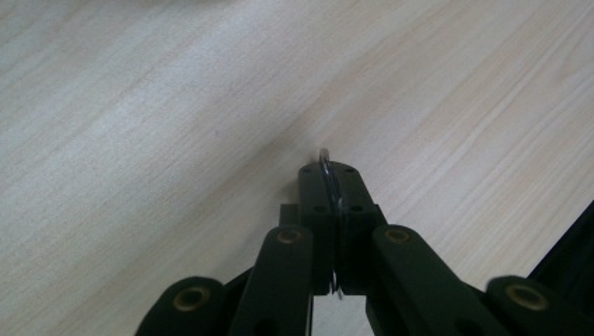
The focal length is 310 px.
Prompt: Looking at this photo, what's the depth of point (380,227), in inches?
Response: It's roughly 3.0 in from the lens.

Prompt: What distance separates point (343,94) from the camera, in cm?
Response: Roughly 12.5 cm from the viewpoint.

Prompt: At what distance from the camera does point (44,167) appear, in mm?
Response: About 100 mm from the camera.

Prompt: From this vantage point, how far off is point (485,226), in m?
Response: Somewhere near 0.151 m.

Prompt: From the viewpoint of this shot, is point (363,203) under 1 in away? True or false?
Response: false

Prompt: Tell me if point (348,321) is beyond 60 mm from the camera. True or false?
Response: true

